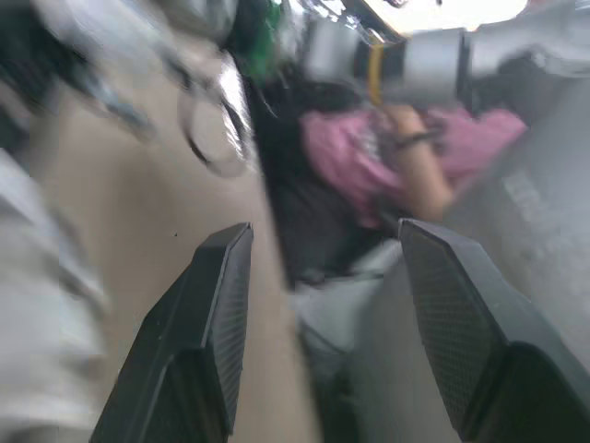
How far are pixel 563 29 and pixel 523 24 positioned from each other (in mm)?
27

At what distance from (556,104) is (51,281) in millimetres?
315

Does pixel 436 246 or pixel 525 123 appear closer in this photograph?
pixel 436 246

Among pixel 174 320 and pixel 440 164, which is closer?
pixel 174 320

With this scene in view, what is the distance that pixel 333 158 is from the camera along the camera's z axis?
86.8 cm

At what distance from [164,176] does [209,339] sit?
251mm

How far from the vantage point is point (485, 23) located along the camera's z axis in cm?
28.7

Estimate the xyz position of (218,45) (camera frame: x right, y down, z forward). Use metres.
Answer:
(-0.066, -0.144, 0.300)

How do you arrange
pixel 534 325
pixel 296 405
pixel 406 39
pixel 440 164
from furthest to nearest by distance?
pixel 440 164 → pixel 406 39 → pixel 296 405 → pixel 534 325

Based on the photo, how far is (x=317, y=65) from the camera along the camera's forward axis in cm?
31.6

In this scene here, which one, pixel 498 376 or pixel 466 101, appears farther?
pixel 466 101

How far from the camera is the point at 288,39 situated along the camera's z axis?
0.302 meters

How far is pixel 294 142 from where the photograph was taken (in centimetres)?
88.3

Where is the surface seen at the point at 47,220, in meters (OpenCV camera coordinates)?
(-0.145, 0.000, 0.209)

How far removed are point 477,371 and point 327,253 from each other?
78.6 cm

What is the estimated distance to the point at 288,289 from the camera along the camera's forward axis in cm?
30.1

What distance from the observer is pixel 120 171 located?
26.5 centimetres

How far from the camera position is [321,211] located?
0.862 meters

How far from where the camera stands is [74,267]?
204mm

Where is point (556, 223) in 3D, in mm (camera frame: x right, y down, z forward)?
(141, 2, 196)

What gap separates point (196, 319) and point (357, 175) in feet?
2.679

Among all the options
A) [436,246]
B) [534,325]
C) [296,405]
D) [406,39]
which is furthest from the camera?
[406,39]

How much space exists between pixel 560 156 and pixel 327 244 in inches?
25.67
